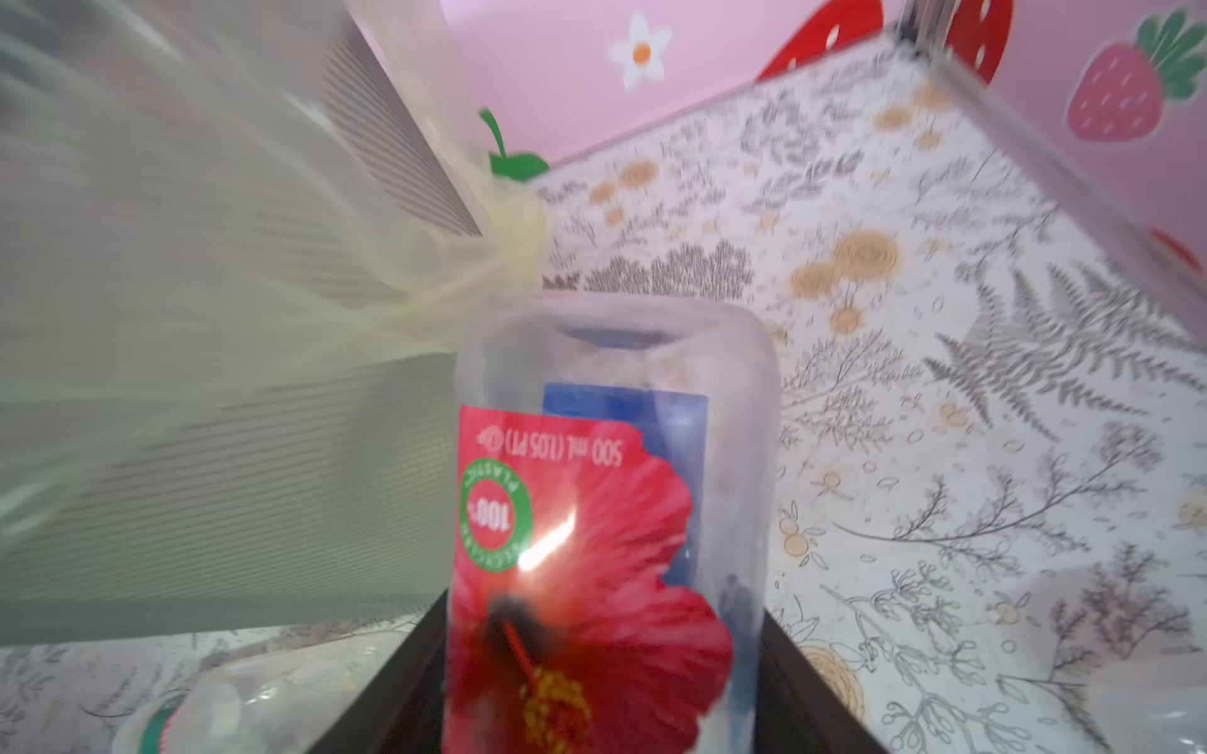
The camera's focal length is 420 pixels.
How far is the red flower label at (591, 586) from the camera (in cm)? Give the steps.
Actual span ≈ 3.7 cm
Opposite edges: (454, 580), (693, 591)
Span in the image = √((693 - 454)² + (591 - 580)²) = 239 px
Depth = focal length × actual span / span in the image = 420 × 3.7 / 239 = 6.5 cm
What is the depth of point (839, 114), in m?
0.387
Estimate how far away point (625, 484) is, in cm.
6.2
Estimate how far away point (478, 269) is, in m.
0.159
